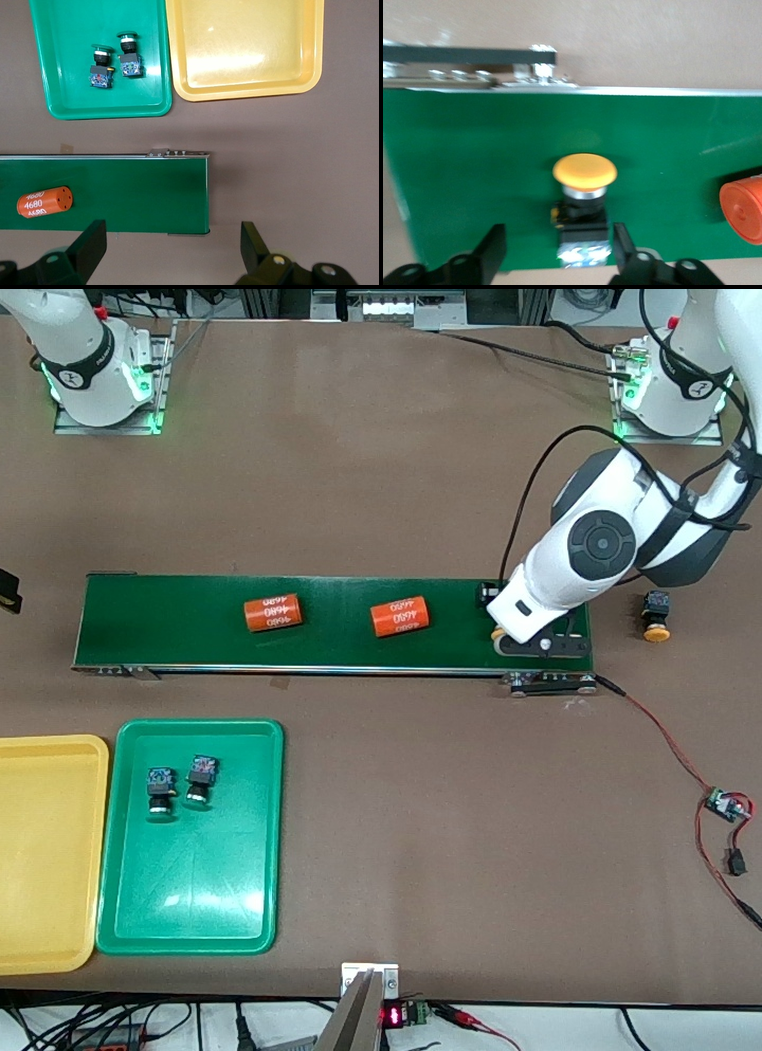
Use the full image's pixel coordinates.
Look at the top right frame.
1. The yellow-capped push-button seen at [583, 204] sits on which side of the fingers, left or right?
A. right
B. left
A.
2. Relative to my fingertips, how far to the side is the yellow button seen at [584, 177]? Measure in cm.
1.7 centimeters right.
